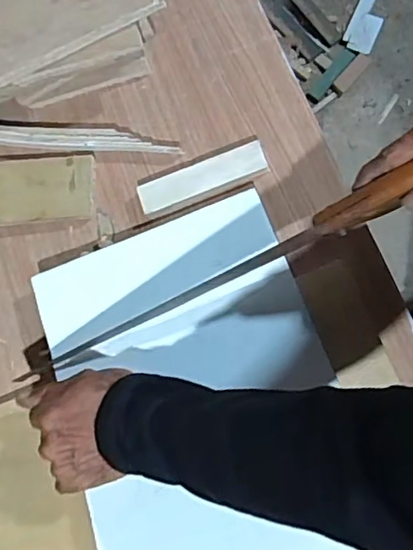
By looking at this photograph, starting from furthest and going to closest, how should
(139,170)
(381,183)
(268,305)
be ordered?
(139,170) → (268,305) → (381,183)

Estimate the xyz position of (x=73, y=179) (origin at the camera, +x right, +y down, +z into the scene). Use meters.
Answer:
(-0.139, -0.107, 0.601)

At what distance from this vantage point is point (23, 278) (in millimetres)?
610

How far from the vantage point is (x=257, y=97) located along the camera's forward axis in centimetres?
59.3

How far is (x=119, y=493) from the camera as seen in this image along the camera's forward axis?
1.731 ft

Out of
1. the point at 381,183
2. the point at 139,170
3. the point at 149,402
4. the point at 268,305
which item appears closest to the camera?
the point at 381,183

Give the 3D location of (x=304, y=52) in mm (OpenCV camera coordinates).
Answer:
(255, -593, 1341)

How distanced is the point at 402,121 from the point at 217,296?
0.98 m

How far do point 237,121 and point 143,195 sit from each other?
0.435ft

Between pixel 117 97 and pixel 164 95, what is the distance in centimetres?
5.2

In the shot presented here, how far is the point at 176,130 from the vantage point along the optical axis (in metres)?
0.60

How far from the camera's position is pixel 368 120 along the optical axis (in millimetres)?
1304

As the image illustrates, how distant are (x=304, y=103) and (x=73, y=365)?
0.35 metres

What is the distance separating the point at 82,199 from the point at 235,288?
0.631 ft

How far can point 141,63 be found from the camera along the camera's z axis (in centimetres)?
60.4

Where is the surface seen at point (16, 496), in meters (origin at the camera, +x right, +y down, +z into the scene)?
(-0.160, 0.185, 0.567)

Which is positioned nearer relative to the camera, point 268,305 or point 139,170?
point 268,305

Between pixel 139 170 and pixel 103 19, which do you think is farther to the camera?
pixel 139 170

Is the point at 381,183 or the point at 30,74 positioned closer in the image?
the point at 381,183

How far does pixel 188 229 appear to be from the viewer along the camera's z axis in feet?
1.85

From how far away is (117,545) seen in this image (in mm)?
516

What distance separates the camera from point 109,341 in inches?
21.86

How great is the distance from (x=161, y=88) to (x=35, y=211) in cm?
18.9
